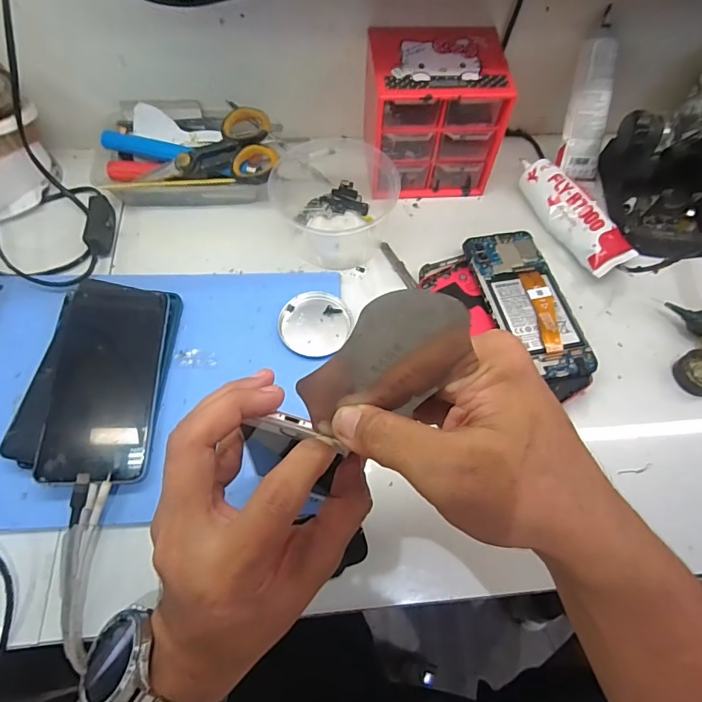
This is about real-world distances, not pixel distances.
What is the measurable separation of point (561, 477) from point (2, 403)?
419 millimetres

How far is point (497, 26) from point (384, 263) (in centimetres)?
25.5

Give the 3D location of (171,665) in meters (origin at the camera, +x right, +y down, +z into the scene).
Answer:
(-0.089, 0.157, 0.234)

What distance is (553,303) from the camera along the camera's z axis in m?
0.409

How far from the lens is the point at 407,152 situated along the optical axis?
0.467 meters

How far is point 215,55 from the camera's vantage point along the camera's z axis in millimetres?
461

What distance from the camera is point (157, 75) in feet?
1.563

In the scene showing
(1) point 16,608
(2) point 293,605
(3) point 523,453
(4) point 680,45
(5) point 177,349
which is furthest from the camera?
(4) point 680,45

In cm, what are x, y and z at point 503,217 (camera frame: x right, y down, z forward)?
(16.5, -14.3, 49.1)

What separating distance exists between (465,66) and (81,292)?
0.388 m

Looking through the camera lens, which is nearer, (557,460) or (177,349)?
(557,460)

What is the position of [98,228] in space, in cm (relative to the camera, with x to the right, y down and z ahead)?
(-23.5, -11.5, 44.8)

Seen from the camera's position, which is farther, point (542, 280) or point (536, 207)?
point (536, 207)

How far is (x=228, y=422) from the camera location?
0.221 m

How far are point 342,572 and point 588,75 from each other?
1.681 feet

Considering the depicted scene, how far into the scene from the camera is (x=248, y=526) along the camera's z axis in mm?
195

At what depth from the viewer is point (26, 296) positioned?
1.411ft

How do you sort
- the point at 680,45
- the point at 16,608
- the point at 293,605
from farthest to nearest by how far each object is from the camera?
1. the point at 680,45
2. the point at 16,608
3. the point at 293,605

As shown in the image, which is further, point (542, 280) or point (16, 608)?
point (542, 280)

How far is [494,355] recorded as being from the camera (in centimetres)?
19.0

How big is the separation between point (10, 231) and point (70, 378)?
7.87 inches

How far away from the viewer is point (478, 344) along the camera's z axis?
196 mm

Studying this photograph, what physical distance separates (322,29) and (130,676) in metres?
0.519
